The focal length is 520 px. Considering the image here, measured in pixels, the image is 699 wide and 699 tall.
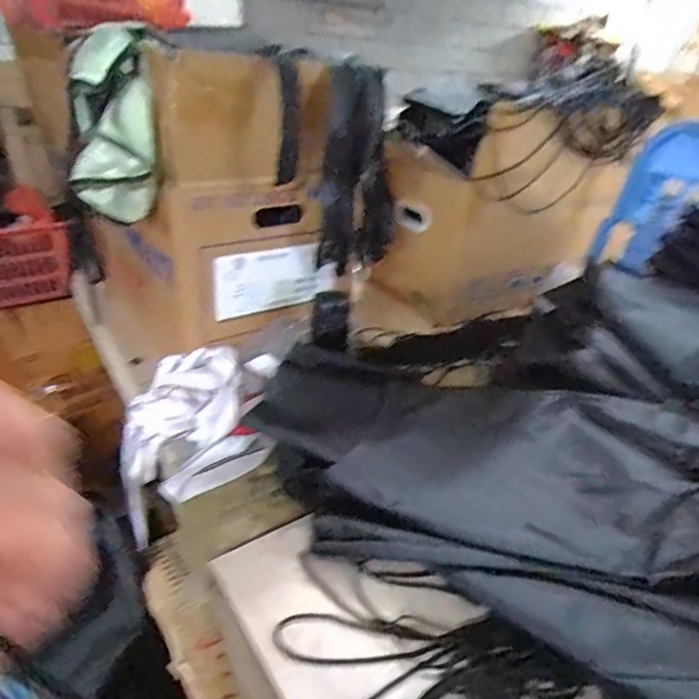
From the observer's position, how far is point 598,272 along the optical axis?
0.807 metres

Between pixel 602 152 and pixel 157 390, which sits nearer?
pixel 157 390

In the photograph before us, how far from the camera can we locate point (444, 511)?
1.827 ft

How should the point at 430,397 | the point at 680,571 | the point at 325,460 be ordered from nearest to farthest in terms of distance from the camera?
the point at 680,571 < the point at 325,460 < the point at 430,397

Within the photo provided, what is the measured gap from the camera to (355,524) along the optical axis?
0.550 m

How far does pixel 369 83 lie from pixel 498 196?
1.132ft

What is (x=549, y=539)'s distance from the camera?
1.713 feet

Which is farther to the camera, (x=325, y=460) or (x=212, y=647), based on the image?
(x=212, y=647)

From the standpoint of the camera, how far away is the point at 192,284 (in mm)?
915

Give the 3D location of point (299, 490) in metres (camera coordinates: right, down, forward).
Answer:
(-0.059, 0.166, 0.612)

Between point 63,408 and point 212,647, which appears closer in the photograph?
point 212,647

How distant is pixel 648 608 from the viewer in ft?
1.540

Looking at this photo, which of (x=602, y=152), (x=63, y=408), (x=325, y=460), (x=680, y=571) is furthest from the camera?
(x=63, y=408)

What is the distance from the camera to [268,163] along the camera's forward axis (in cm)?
68.8

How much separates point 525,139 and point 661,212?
0.262 meters

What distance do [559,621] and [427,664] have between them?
0.129 meters

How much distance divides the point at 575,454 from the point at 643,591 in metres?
0.170

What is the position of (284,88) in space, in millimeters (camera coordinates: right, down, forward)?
(-80, -318, 631)

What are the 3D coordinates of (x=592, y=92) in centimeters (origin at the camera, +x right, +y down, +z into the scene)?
(48.4, -51.2, 103.1)

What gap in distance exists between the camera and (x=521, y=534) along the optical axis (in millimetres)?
528

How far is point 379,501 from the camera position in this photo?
56.3cm

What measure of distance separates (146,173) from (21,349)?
73.0 centimetres

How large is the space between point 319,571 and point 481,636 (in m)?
0.166
